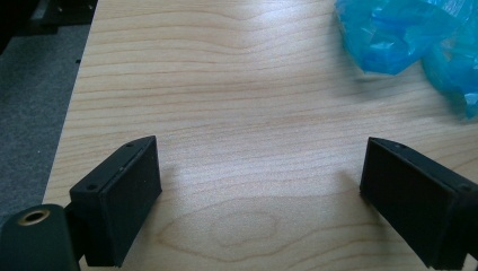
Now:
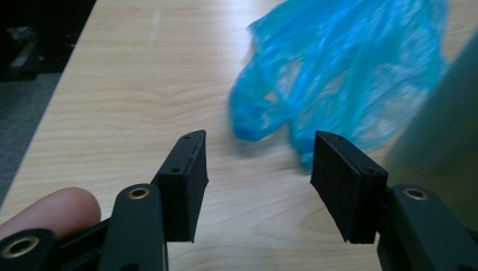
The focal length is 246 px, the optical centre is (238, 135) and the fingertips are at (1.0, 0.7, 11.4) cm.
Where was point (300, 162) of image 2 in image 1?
[459, 104]
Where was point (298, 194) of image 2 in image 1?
[457, 152]
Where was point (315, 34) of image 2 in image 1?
out of view
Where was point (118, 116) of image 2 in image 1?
[182, 46]
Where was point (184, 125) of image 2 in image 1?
[272, 57]
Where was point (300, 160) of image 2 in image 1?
[460, 102]
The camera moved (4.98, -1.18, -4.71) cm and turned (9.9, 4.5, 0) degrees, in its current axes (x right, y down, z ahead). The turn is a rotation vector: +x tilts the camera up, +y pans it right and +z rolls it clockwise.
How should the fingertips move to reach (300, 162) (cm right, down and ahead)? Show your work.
Same point in image 1: (459, 104)
Lens distortion: small
Without the rotation = (459, 104) rotated by (-9.9, -4.5, 0) degrees = (425, 147)
Shift in x = 425 - 300 = 125 px
Pixels from centre = 425 - 238 = 187 px
Depth = (focal length * move right - pixels from centre * move ahead) / shift = (246 * 4.98 - 187 * (-4.71)) / 125 = (1225.08 - (-880.77)) / 125 = 2105.85 / 125 = 16.8 cm
Right of the camera = (x - centre x) * depth / focal length = (300 - 238) * 16.8 / 246 = 4.2 cm
Down from the camera = (y - centre y) * depth / focal length = (162 - 135) * 16.8 / 246 = 1.8 cm
Offset = (right, down, depth) - fingertips = (4.2, 1.8, 16.8) - (1.0, 0.7, 11.4) = (3.2, 1.1, 5.4) cm
Is that point where the fingertips would close? no
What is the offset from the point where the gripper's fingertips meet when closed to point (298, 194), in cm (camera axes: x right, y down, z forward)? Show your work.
Same point in image 1: (457, 152)
Lens distortion: small
Without the rotation = (457, 152) rotated by (-9.9, -4.5, 0) degrees = (430, 193)
Shift in x = 430 - 298 = 132 px
Pixels from centre = 430 - 238 = 192 px
Depth = (focal length * move right - pixels from centre * move ahead) / shift = (246 * 4.98 - 192 * (-4.71)) / 132 = (1225.08 - (-904.32)) / 132 = 2129.4 / 132 = 16.1 cm
Right of the camera = (x - centre x) * depth / focal length = (298 - 238) * 16.1 / 246 = 3.9 cm
Down from the camera = (y - centre y) * depth / focal length = (194 - 135) * 16.1 / 246 = 3.9 cm
Offset = (right, down, depth) - fingertips = (3.9, 3.9, 16.1) - (1.0, 0.7, 11.4) = (2.9, 3.2, 4.7) cm
Is that point where the fingertips would close? no
